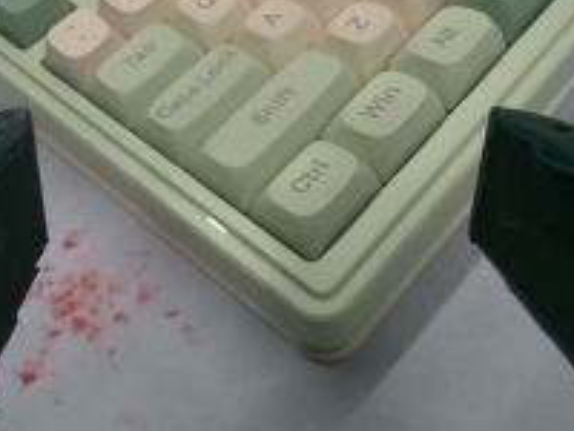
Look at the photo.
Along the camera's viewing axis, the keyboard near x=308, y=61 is 143 mm out.
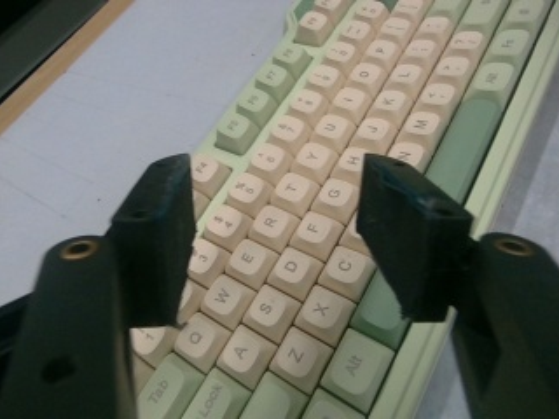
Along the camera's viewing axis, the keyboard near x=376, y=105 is 185 mm out.
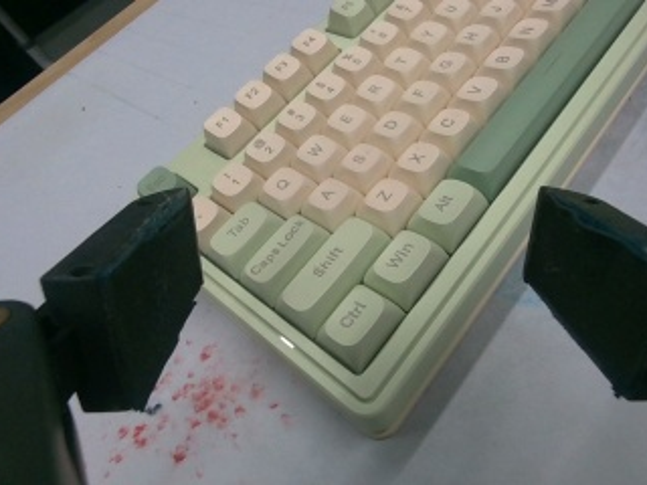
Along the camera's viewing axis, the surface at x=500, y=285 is 148 mm out.
